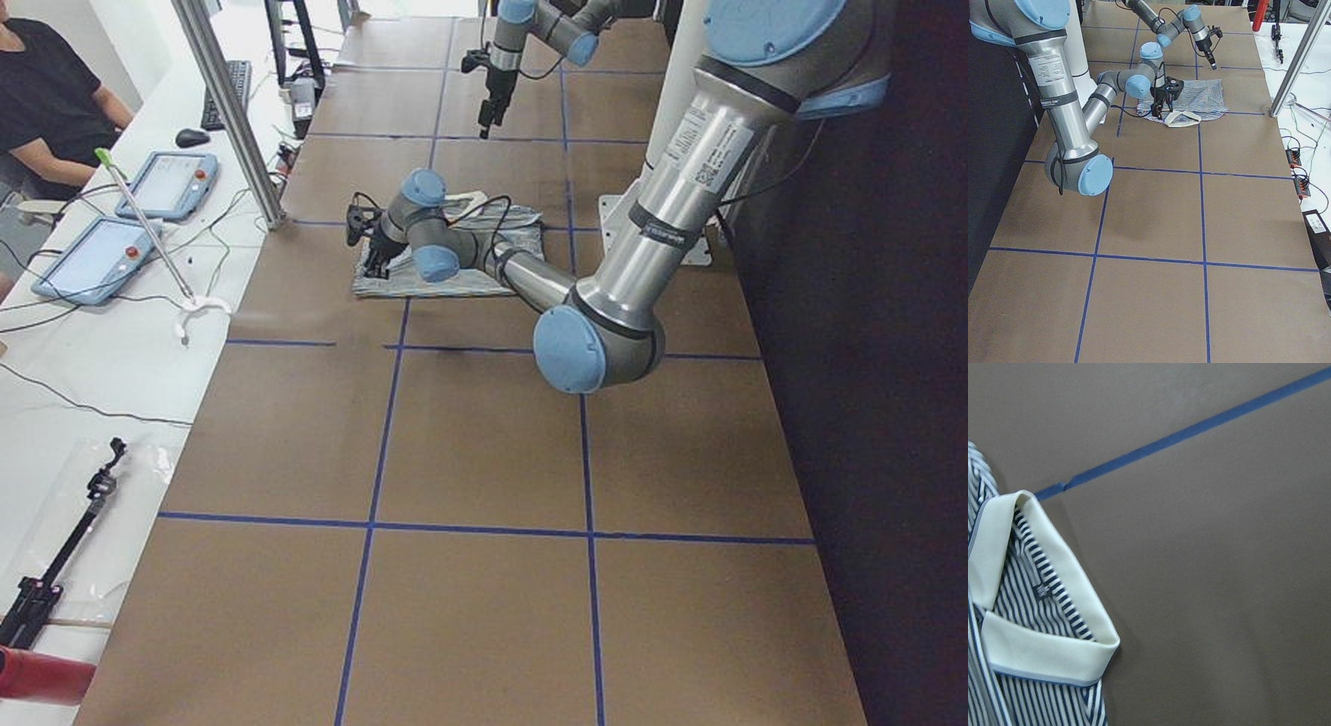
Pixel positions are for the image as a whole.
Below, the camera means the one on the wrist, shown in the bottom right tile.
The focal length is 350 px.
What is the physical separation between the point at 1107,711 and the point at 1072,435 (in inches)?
9.78

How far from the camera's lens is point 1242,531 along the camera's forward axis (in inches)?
11.70

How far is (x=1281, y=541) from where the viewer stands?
0.961 ft

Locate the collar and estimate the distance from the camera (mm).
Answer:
(1052,590), 302 mm

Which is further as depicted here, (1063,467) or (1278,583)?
(1063,467)

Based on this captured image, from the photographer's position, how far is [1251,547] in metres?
0.295

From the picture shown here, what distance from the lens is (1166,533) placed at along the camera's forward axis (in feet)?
0.998

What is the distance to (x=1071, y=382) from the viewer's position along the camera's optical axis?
33.4cm

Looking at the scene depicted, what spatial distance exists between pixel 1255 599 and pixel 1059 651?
0.169 m

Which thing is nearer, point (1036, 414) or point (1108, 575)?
point (1108, 575)

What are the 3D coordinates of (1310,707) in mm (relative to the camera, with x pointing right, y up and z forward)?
(123, -125, 275)

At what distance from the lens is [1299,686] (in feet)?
0.911

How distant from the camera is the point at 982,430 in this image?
339 millimetres

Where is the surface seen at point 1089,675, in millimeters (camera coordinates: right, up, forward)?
(-50, -109, 287)

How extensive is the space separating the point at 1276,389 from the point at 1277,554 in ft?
0.473

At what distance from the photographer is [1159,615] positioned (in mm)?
296

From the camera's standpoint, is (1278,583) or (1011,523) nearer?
(1278,583)

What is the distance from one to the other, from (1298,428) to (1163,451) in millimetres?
115
